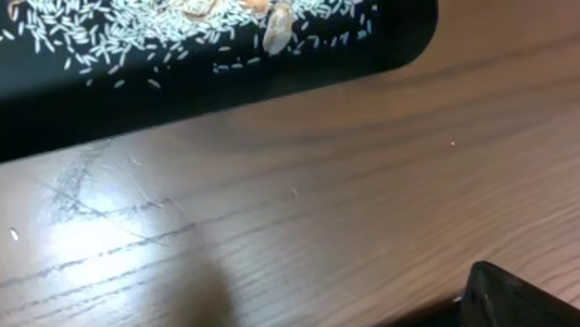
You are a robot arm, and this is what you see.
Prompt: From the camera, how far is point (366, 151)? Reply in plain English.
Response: About 31.3 cm from the camera.

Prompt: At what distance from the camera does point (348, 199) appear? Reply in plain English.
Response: It's 32.2 cm away.

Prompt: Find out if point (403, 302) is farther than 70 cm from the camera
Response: No.

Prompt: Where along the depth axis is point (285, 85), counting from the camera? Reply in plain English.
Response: I'd estimate 26.0 cm.

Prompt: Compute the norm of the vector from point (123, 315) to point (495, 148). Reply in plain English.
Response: Looks like 26.6 cm.

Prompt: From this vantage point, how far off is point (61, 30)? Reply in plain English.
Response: I'd estimate 22.9 cm.

